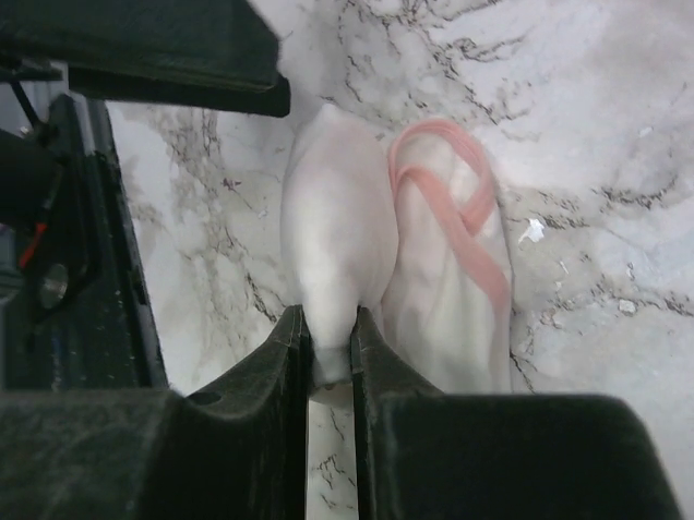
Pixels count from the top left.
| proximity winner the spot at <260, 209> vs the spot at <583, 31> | spot at <583, 31> |
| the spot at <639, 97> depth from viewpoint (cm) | 13.3 |
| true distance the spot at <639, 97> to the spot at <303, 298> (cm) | 12.3 |
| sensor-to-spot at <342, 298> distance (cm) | 12.2 |
